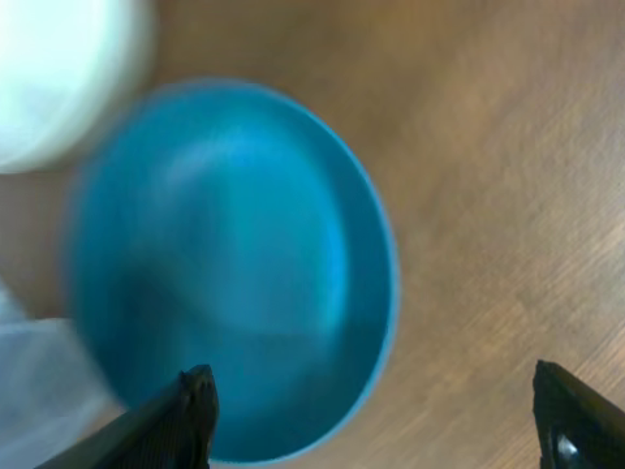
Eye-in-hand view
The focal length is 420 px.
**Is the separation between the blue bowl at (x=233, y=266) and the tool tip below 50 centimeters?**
yep

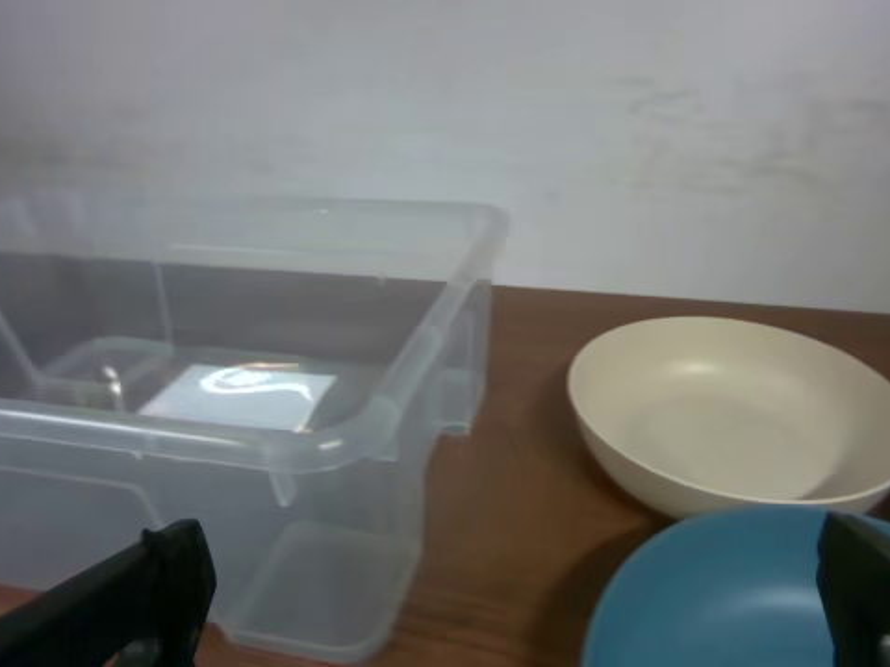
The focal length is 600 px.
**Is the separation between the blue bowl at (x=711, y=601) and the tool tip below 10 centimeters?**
nope

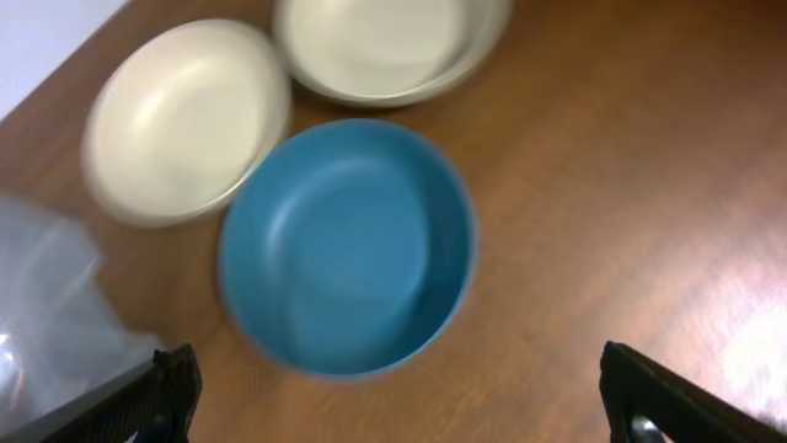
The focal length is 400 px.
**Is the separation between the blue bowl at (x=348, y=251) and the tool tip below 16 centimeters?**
nope

